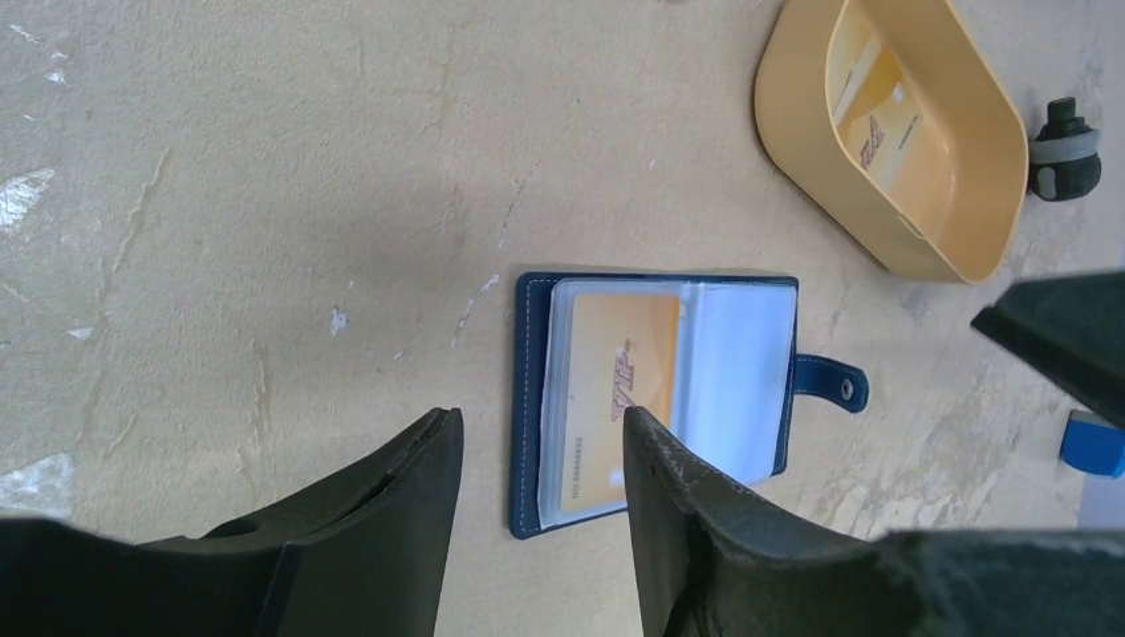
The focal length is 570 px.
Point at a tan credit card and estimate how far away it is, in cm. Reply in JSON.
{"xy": [626, 324], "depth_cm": 22.8}
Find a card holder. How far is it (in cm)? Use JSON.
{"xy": [732, 397], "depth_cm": 26.4}
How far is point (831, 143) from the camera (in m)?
0.234
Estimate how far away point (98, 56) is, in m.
0.145
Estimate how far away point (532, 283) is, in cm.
20.9
